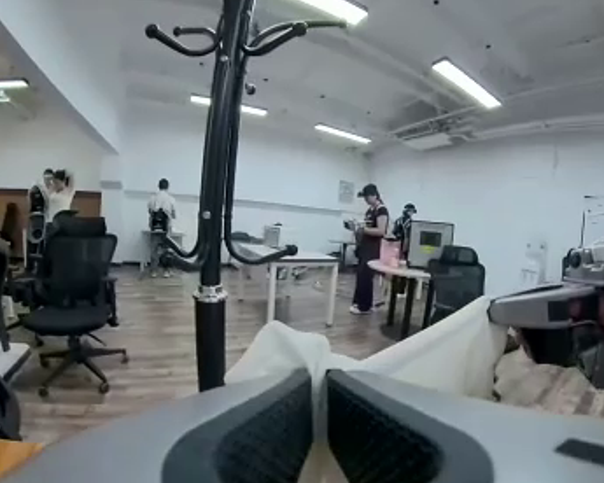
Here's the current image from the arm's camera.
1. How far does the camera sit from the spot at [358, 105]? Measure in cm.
453.1 centimetres.
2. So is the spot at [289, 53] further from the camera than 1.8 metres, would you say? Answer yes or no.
yes
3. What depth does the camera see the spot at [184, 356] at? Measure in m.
It's 1.877 metres away.
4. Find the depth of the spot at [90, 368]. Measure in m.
Looks like 1.319 metres.
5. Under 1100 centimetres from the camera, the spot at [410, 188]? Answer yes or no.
yes
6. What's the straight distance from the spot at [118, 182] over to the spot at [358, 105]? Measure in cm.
464.3 centimetres
